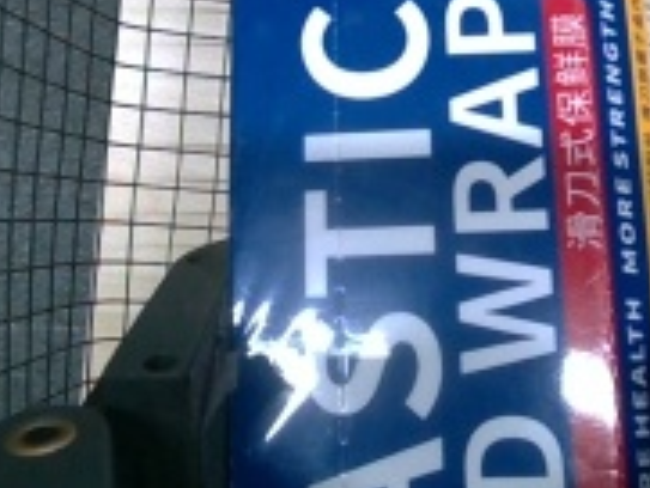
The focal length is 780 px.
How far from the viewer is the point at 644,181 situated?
8.0 centimetres

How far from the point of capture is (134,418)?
0.07 metres

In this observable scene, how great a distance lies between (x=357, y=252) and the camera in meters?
0.08

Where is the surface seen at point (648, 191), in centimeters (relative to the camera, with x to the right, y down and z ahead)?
(3.4, -0.5, 8.0)

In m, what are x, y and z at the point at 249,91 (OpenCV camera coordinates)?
(-0.008, -0.017, 0.085)

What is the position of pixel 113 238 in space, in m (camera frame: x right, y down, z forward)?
(-0.080, -0.002, 0.299)

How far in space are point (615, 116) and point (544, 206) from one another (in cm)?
1.3

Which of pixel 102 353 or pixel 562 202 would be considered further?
pixel 102 353

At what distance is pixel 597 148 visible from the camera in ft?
0.27

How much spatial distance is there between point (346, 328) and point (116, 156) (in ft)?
0.77

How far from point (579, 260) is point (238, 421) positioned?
39mm

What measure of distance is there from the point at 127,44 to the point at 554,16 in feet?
0.79

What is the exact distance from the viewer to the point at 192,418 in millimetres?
71

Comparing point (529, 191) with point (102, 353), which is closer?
point (529, 191)

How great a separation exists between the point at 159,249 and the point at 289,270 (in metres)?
0.23

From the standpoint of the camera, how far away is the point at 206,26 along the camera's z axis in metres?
0.30

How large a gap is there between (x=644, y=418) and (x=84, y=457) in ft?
0.17

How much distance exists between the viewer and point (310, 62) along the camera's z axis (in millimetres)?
85

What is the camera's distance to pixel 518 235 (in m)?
0.08

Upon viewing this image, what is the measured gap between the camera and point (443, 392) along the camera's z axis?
78 millimetres
